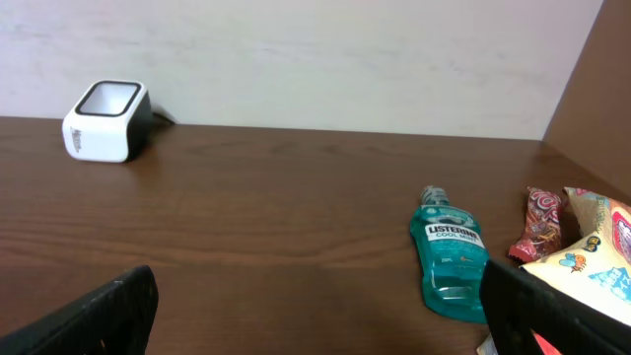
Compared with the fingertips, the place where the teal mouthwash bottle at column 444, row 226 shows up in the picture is higher.
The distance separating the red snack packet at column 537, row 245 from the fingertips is 13.8 in.
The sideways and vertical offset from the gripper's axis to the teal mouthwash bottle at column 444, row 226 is 5.4 in to the right and 4.6 in down.
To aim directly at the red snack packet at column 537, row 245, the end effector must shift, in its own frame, down.
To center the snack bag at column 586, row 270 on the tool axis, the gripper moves 9.1 in to the right and 4.4 in down.
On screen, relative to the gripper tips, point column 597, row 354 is lower.
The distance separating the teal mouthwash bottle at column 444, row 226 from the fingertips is 11.0 in.
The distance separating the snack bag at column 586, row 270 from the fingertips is 11.5 in.
